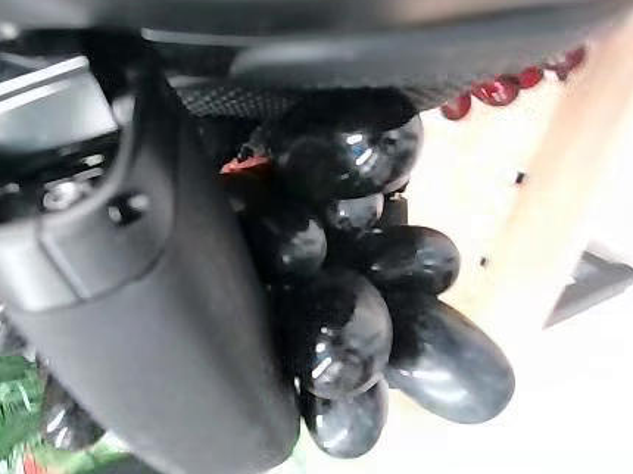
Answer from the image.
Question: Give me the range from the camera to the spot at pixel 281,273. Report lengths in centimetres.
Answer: 8.1 cm

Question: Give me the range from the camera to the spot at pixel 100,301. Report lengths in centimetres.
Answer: 4.9 cm

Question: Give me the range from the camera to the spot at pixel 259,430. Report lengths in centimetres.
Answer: 7.7 cm

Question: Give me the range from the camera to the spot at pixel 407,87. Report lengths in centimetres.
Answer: 7.3 cm

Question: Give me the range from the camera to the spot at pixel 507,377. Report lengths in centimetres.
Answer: 9.3 cm

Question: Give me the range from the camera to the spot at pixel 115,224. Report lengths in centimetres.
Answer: 4.6 cm

